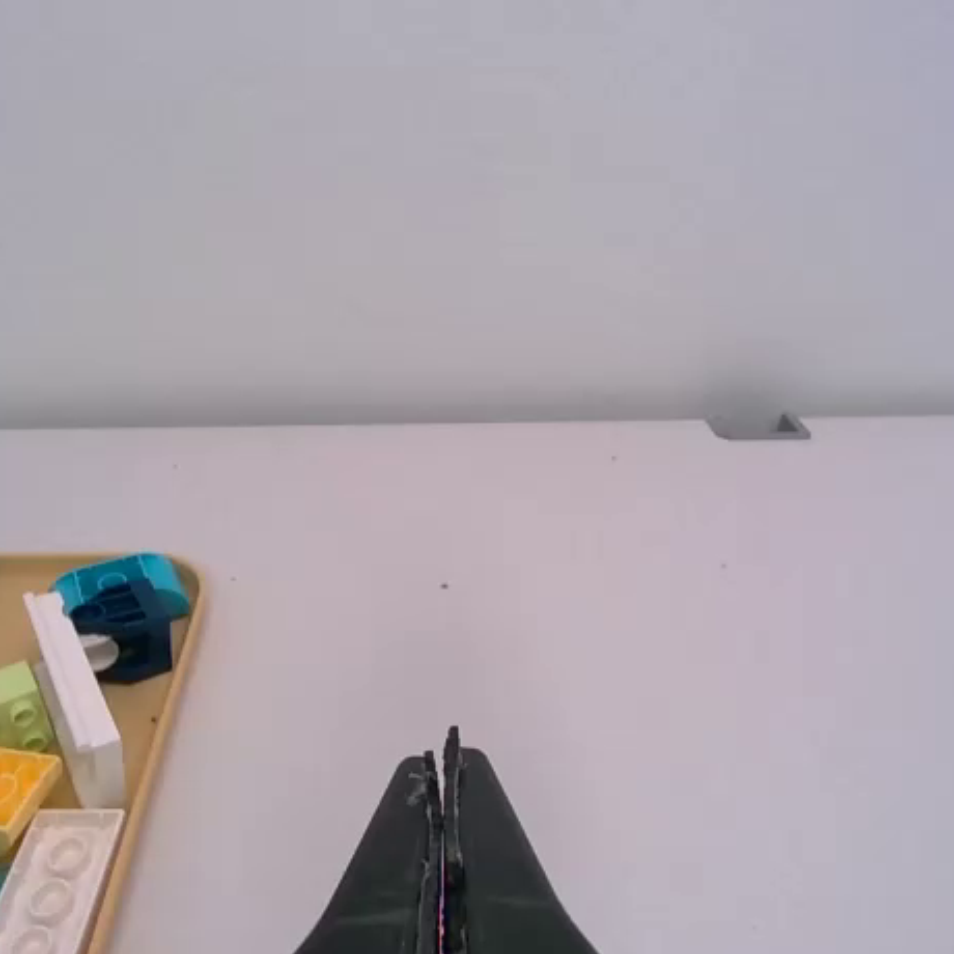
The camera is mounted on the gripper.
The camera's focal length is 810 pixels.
1. Point the gripper at the white block at (27,952): going by the camera picture, up or down? Answer in a sentence.
To point straight at the white block at (27,952), the robot's hand shifts in its camera picture down.
2. The white block at (27,952): how far in front of the fingers, along the direction the hand points? Answer in a sentence.
The axial distance from the jaws to the white block at (27,952) is 90 millimetres.
3. lateral delta fingertips to the white block at (27,952)
Answer in a sentence.
The lateral offset of the white block at (27,952) from the gripper fingertips is 121 millimetres left.
